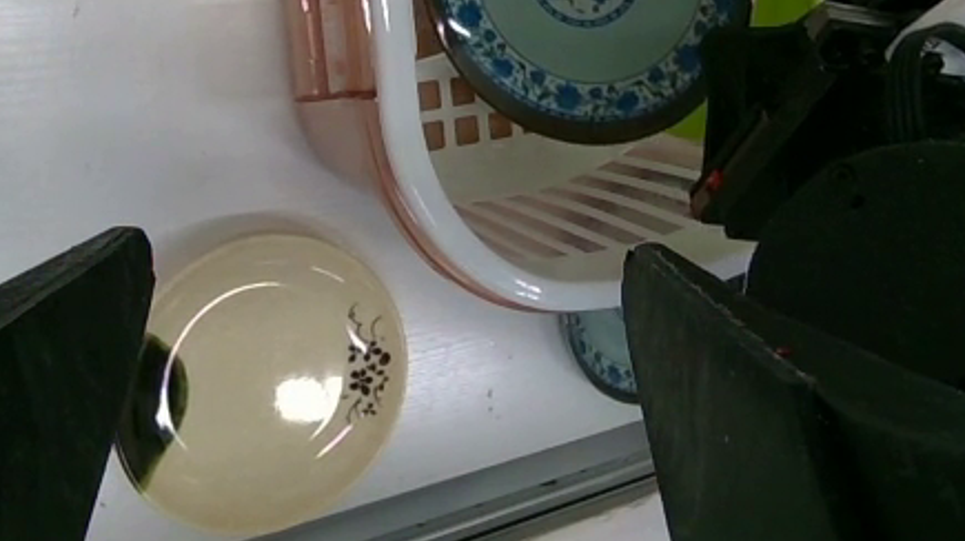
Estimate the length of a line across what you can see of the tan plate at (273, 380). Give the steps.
True size ≈ 15.6 cm
Edges: (226, 535), (310, 230)
Apparent size = sqrt((310 - 226)^2 + (535 - 230)^2) = 316 px
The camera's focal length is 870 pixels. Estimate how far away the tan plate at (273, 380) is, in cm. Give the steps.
Distance from the camera = focal length * true size / apparent size = 870 * 15.6 / 316 = 42.9 cm
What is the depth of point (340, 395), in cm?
46.2
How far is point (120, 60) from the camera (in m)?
0.403
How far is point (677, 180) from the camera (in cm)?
45.2
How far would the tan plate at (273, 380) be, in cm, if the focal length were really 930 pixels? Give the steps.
Distance from the camera = focal length * true size / apparent size = 930 * 15.6 / 316 = 45.9 cm
